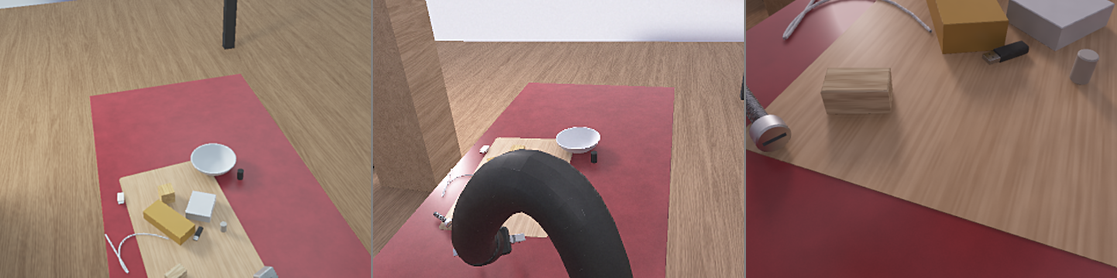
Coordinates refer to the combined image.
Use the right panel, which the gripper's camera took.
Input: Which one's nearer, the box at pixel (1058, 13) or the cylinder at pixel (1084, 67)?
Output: Going with the cylinder.
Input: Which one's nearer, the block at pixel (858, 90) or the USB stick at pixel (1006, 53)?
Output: Going with the block.
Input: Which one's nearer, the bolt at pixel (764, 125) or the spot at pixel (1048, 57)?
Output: Going with the bolt at pixel (764, 125).
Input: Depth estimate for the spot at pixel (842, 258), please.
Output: I'd estimate 19.7 centimeters.
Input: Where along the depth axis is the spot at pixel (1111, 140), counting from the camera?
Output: The depth is 25.3 centimeters.
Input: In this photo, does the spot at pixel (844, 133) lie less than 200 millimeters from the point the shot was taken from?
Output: No.
